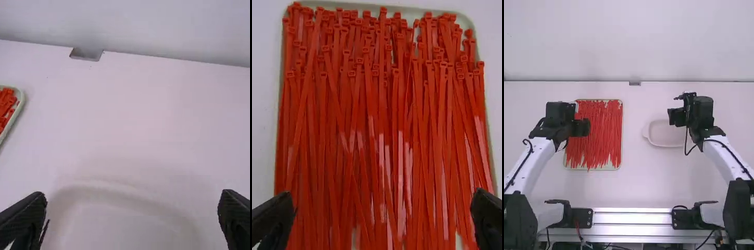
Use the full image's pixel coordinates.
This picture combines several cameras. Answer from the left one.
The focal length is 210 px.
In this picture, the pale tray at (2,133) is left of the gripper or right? Left, that's it.
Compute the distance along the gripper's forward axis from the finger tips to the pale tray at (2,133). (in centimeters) Something like 20.8 cm.
